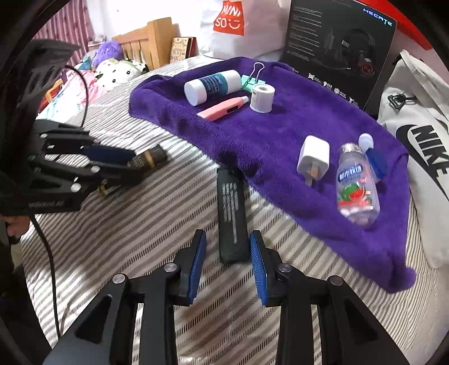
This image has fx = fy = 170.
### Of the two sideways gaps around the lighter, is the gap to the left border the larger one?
no

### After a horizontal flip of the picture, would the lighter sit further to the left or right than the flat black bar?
right

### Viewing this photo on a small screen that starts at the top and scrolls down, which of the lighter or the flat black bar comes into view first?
the lighter

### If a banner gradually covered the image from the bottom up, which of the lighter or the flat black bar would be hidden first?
the flat black bar

